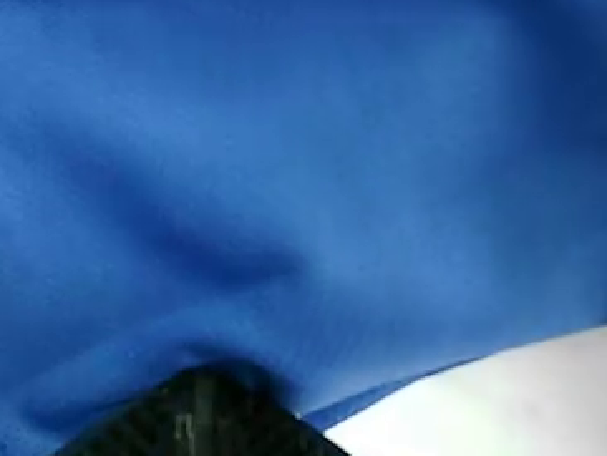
Tell me the distance between the point at [261, 161] and the point at [329, 254]. Give it in cm.

About 1.8 centimeters

How much distance lies between the point at [463, 48] and the point at [485, 50], point to point, in cm?

About 0.3 centimeters

How far away does the point at [485, 50] sit from the point where this was shot, in cm?

About 11.9 centimeters

Please compute the straight-line distance between the point at [488, 236] and the point at [596, 443]. Give it in cm.

About 4.4 centimeters

